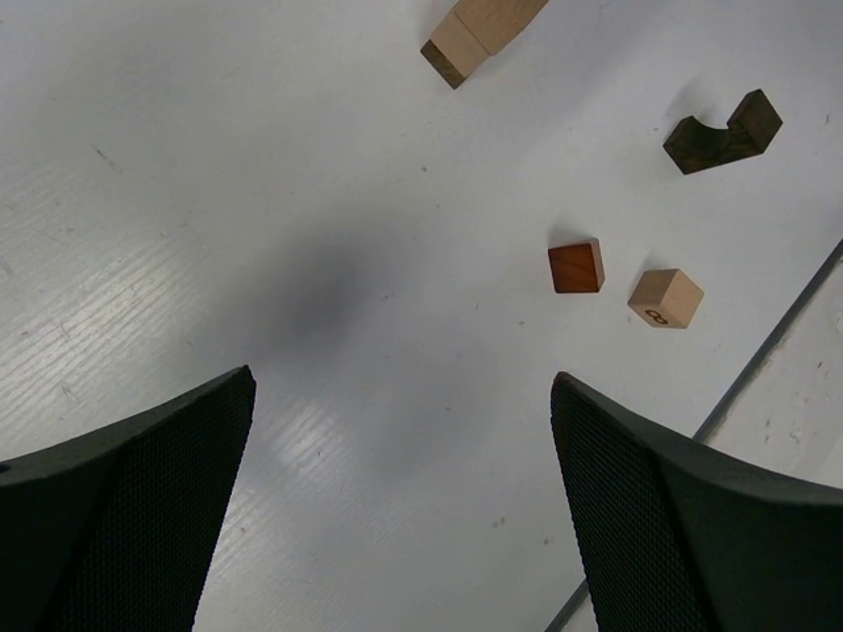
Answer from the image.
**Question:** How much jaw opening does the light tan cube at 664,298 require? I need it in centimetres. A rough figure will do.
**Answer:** 4 centimetres.

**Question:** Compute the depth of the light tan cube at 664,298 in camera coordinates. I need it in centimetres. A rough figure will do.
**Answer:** 33 centimetres.

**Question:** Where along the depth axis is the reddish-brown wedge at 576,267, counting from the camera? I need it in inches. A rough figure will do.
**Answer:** 12 inches.

